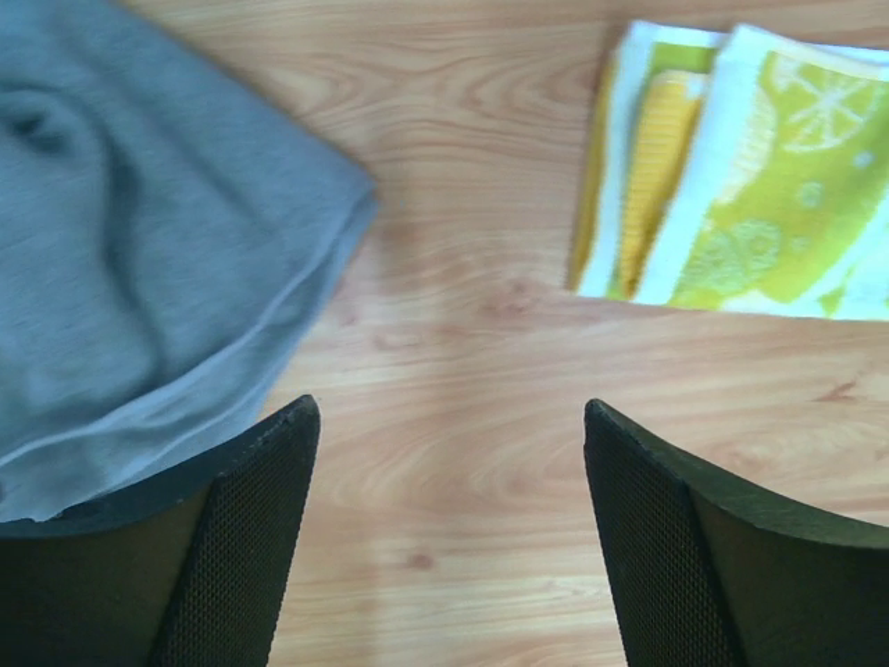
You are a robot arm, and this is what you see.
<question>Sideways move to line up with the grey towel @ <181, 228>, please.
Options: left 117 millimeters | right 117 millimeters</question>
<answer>left 117 millimeters</answer>
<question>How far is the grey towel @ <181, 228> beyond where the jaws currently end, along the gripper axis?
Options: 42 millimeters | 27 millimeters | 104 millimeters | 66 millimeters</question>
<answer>104 millimeters</answer>
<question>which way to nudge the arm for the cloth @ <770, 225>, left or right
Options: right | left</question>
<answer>right</answer>
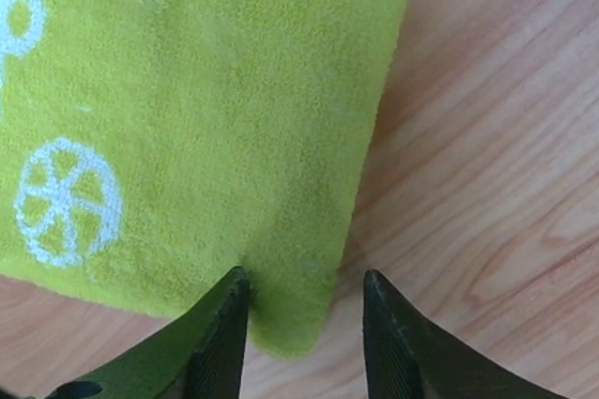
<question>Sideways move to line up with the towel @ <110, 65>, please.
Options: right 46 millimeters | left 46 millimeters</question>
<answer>left 46 millimeters</answer>
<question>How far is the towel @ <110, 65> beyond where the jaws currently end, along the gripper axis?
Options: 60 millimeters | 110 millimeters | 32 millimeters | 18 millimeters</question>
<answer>32 millimeters</answer>
